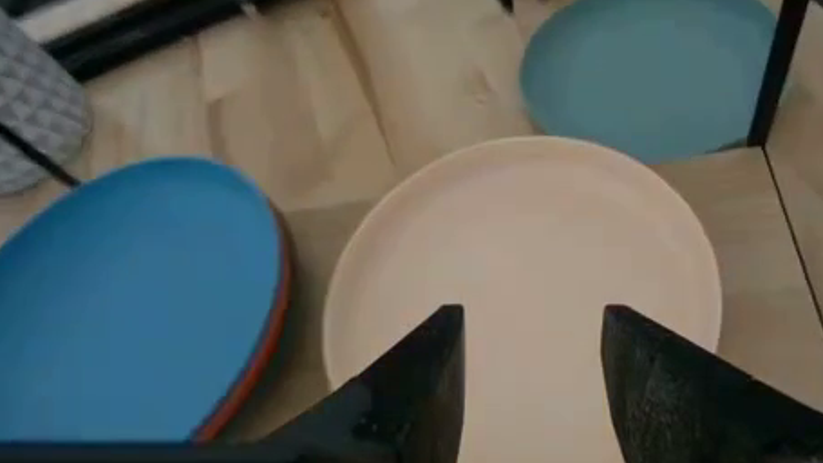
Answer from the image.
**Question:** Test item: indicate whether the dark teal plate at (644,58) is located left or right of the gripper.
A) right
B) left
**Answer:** A

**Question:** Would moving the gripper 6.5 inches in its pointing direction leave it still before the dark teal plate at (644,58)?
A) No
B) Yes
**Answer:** B

